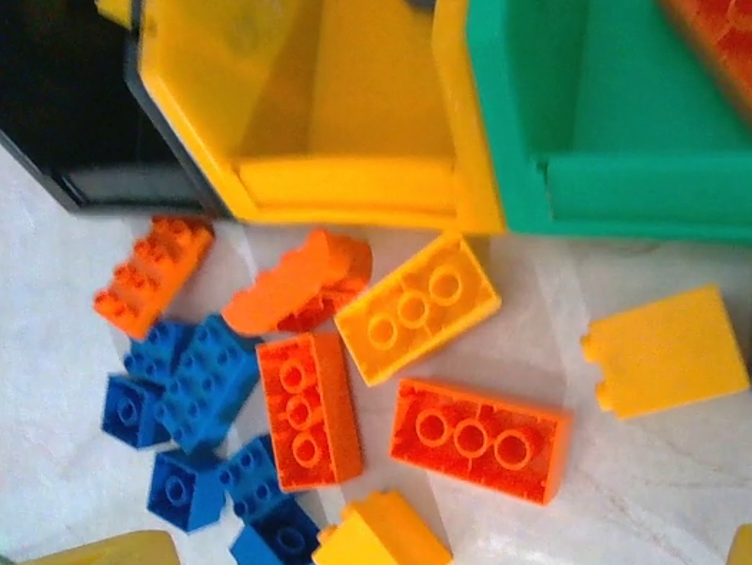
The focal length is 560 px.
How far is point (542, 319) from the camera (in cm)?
21.3
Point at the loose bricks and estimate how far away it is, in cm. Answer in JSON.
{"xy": [478, 442], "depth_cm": 20.9}
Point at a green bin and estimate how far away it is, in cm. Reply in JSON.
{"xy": [678, 159], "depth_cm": 14.8}
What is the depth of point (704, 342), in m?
0.16
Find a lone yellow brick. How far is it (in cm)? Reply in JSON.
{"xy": [664, 351], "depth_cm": 16.5}
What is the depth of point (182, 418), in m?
0.27
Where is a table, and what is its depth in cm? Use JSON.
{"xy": [635, 544], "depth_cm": 20.0}
